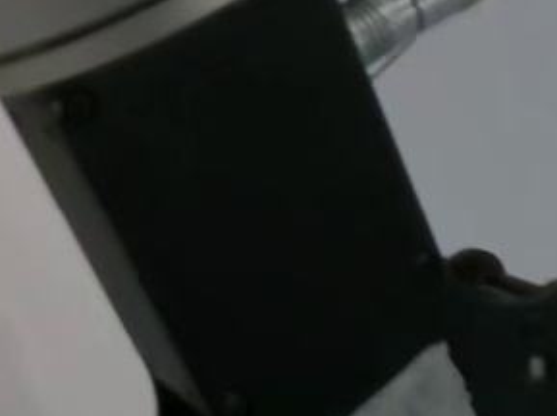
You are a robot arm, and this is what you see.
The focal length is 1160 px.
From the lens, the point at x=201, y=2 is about 128 millimetres away.
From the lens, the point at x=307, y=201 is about 147 millimetres away.
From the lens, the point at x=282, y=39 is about 139 millimetres away.
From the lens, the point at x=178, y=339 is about 144 millimetres away.
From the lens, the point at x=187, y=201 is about 139 millimetres away.
